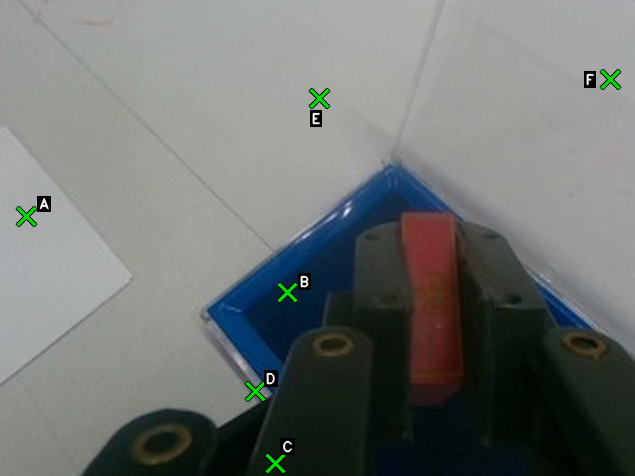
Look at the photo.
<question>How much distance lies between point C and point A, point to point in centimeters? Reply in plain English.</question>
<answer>~20.0cm</answer>
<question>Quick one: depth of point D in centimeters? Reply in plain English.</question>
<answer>16.5cm or so.</answer>
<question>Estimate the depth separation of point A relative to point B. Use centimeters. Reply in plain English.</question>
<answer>Around 5.2cm, I think.</answer>
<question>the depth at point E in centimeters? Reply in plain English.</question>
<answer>It's about 22.1cm away.</answer>
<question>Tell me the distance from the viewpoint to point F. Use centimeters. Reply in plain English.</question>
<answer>Depth: 20.0cm.</answer>
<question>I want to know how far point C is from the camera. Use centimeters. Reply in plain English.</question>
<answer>About 5.2cm from the camera.</answer>
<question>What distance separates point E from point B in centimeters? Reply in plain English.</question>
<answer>Estimated: 9.8cm.</answer>
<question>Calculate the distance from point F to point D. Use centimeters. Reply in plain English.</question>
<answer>19.0cm</answer>
